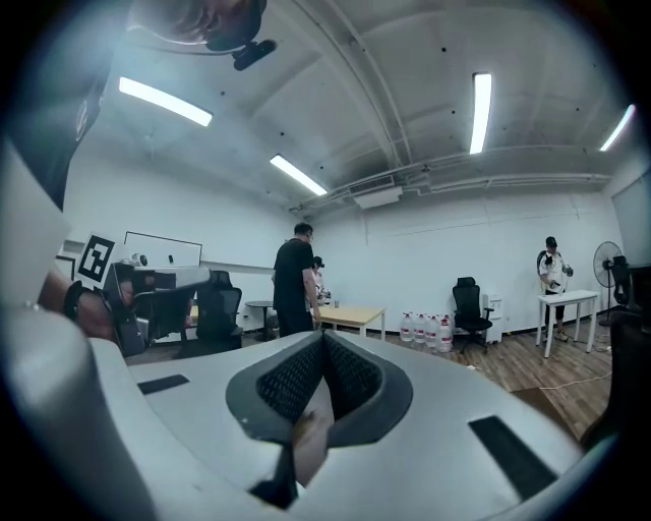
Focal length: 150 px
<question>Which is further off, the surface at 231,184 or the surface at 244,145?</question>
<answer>The surface at 231,184 is further.</answer>
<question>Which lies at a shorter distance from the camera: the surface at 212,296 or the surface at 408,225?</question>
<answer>The surface at 212,296 is closest.</answer>
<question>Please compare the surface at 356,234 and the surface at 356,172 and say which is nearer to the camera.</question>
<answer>I'd say the surface at 356,172.</answer>
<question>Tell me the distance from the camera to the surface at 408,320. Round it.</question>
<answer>I'd estimate 253 centimetres.</answer>
